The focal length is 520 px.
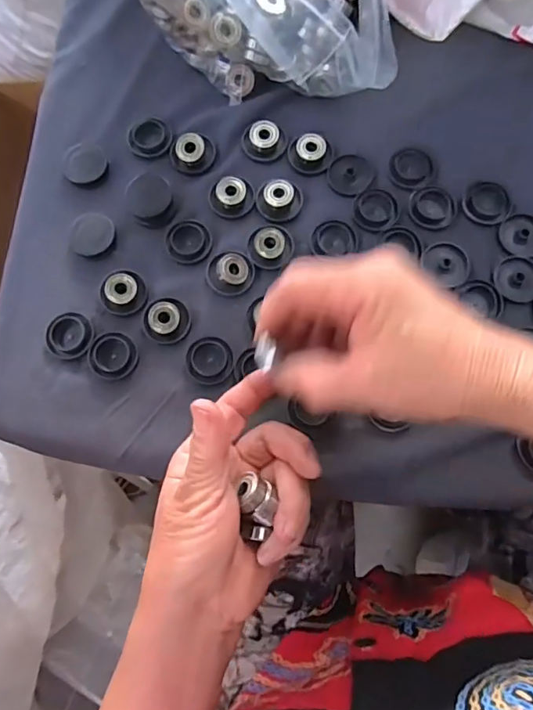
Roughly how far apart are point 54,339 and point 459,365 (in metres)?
0.268

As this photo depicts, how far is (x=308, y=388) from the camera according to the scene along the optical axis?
24.4cm

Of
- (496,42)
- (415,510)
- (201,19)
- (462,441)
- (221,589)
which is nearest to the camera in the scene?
(221,589)

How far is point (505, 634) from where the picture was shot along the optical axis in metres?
0.296

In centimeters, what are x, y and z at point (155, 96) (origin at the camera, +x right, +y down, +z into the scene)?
(-8.8, -20.5, 41.2)

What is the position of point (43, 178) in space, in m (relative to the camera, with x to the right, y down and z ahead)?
(-0.169, -0.134, 0.393)

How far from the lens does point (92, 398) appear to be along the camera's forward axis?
352 mm

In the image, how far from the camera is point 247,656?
40.1cm

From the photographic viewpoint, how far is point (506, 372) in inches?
8.87

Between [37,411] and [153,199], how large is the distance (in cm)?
17.1

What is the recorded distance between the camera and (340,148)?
389 mm

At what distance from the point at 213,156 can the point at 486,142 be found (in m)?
0.205

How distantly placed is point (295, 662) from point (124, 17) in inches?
20.40

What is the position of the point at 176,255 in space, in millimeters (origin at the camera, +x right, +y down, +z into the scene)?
(-65, -72, 374)

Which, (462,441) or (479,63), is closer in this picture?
(462,441)

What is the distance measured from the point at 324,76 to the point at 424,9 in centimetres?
9.3

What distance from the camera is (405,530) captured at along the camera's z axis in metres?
0.776

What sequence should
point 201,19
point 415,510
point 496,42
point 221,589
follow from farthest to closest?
point 415,510, point 496,42, point 201,19, point 221,589

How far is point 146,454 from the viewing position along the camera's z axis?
0.349m

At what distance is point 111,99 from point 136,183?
85 mm

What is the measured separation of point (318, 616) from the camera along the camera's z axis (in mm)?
398

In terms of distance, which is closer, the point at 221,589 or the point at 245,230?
the point at 221,589

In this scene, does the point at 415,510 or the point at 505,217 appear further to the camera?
the point at 415,510
